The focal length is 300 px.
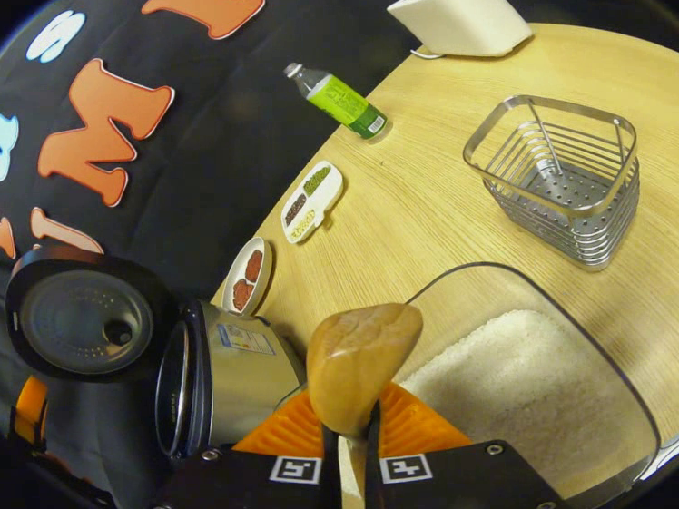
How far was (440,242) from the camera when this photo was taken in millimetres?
283

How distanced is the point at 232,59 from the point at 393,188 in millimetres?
499

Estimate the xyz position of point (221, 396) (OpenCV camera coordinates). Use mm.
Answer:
(-95, 128, 193)

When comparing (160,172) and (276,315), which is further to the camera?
(160,172)

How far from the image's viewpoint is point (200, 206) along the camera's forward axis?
684 millimetres

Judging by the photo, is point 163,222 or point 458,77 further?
point 163,222

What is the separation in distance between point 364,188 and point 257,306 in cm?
33.4

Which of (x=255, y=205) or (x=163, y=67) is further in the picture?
(x=255, y=205)

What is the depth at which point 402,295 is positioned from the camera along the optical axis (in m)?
0.295

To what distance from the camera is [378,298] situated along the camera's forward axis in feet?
1.055

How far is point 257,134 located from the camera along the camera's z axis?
2.009ft

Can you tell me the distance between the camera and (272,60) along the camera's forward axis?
0.495m

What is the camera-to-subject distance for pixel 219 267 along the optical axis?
827mm

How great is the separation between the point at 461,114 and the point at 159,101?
0.615 m

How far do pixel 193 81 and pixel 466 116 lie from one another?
562 millimetres

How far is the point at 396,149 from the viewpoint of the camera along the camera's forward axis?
417 mm

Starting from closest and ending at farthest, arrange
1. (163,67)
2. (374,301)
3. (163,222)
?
(374,301), (163,67), (163,222)

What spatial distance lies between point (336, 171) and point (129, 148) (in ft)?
1.665

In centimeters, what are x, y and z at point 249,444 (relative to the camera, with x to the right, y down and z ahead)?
(-3.2, 7.5, 7.7)

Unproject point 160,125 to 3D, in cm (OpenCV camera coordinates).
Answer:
(-41.6, -33.3, 51.1)

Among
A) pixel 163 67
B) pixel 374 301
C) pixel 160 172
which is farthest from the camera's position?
pixel 160 172

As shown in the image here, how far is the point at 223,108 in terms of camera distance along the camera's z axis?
21.34 inches

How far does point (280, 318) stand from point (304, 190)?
0.290 metres
